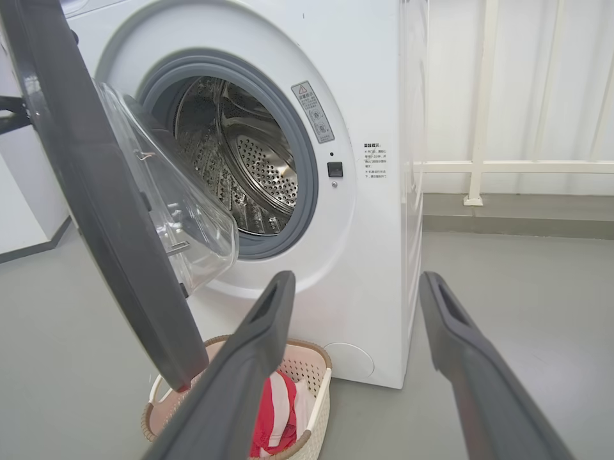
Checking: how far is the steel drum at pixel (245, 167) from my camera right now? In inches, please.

37.2 in

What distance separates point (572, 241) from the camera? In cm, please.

102.0 cm

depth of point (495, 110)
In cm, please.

116.5 cm

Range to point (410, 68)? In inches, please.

16.7 in

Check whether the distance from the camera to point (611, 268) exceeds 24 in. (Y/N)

Y

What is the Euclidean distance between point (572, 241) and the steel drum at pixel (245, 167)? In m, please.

1.156 m

